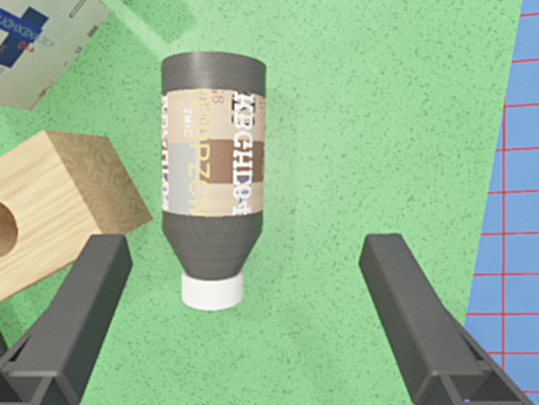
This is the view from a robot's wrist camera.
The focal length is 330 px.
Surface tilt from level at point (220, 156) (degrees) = 19
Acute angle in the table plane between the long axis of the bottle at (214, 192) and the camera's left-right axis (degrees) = 88
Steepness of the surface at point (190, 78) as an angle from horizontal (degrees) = 12
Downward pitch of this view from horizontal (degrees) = 82
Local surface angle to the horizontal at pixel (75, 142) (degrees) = 90
